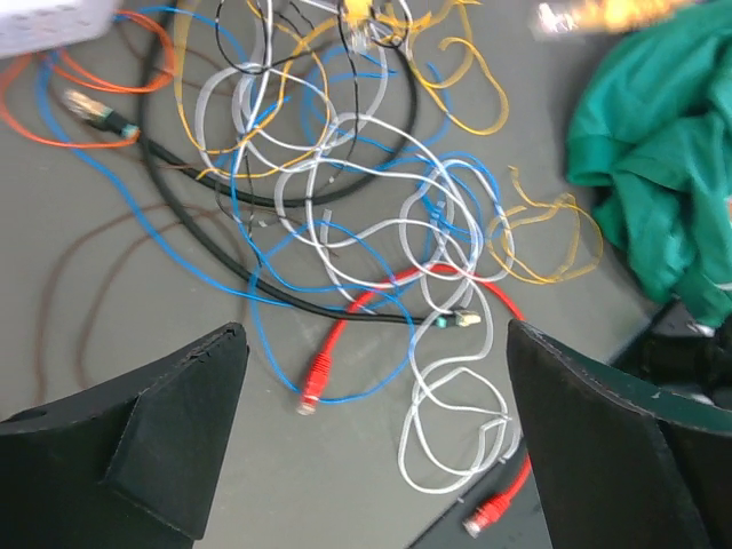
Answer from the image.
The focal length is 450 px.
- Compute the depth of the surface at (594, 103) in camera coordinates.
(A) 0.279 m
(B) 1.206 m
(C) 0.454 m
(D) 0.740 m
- C
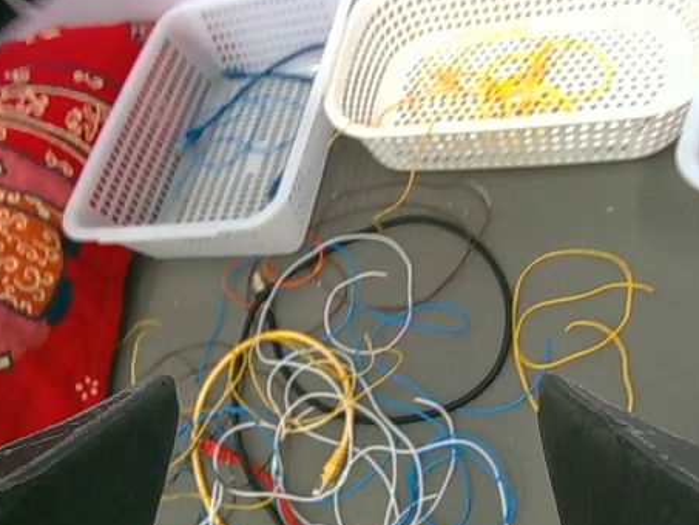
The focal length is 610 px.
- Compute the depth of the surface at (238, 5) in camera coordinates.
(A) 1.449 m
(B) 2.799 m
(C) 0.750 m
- C
